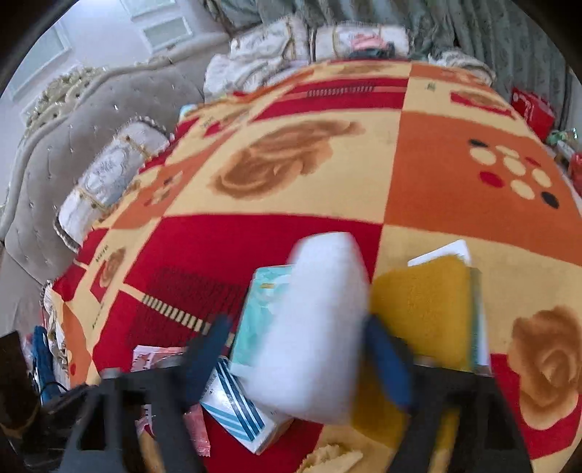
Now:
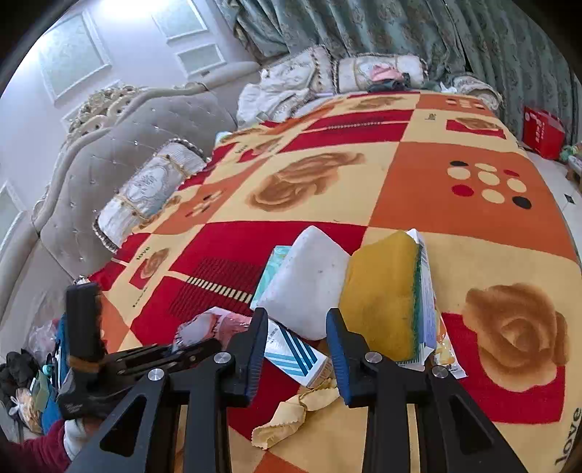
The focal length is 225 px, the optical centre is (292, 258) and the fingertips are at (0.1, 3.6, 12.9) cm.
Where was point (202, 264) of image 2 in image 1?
[157, 276]
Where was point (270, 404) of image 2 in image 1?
out of view
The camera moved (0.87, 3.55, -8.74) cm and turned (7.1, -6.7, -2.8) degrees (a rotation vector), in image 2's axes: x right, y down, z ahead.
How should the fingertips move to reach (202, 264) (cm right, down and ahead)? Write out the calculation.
In image 1: (157, 276)
Lens distortion: large, but it mostly cancels out here
Without the rotation = (157, 276) rotated by (-7.1, 6.7, 2.8) degrees = (188, 297)
Shift in y = 297 - 264 = 33 px
Pixels from centre = 297 - 258 = 39 px
Depth = (focal length * move down - pixels from centre * move ahead) / shift = (225 * 3.55 - 39 * (-8.74)) / 33 = (798.75 - (-340.86)) / 33 = 1139.61 / 33 = 34.5 cm
Right of the camera ~ -14.8 cm
Down from the camera ~ 1.0 cm
From the fingertips = (right, down, depth) - fingertips = (-14.8, 1.0, 34.5) - (0.1, 3.6, 12.9) = (-14.9, -2.6, 21.6) cm
Would closing now pinch that exact spot? no
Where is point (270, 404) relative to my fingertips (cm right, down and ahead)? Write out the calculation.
In image 1: out of view, so can't triangulate
Depth by eye ~ 16.6 cm
Right of the camera ~ -2.0 cm
Down from the camera ~ 12.7 cm
From the fingertips = (right, down, depth) - fingertips = (-2.0, 12.7, 16.6) - (0.1, 3.6, 12.9) = (-2.1, 9.1, 3.7) cm
Would closing now pinch that exact spot? no
